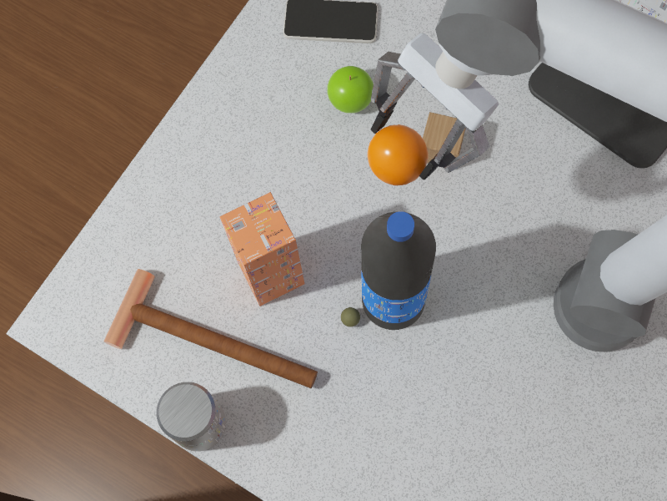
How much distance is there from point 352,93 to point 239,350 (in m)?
0.397

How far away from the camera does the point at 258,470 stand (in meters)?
1.357

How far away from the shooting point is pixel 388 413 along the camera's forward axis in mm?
1375

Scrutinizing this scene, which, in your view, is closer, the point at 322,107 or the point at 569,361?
the point at 569,361

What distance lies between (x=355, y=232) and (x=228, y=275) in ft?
0.619

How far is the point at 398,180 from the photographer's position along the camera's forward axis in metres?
1.150

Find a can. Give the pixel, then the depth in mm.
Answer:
(191, 417), 1271 mm

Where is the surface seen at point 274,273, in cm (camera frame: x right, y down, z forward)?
(-7.6, 3.0, 132.6)

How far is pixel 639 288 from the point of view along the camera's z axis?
1.188m

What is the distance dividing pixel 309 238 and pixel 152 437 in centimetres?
98.3

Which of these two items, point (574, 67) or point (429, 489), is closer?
point (574, 67)

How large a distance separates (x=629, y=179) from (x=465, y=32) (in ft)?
2.112

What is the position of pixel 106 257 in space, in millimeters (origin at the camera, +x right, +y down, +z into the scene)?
(-322, 10, 1455)

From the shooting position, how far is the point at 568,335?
1.388m

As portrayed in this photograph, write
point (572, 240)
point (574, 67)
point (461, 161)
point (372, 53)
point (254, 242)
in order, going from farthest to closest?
point (372, 53) > point (572, 240) > point (254, 242) > point (461, 161) > point (574, 67)

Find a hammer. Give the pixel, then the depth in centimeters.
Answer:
(196, 334), 139.1 centimeters

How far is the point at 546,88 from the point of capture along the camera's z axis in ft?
4.939

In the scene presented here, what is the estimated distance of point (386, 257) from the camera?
1.167 metres

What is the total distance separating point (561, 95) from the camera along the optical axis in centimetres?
150.1
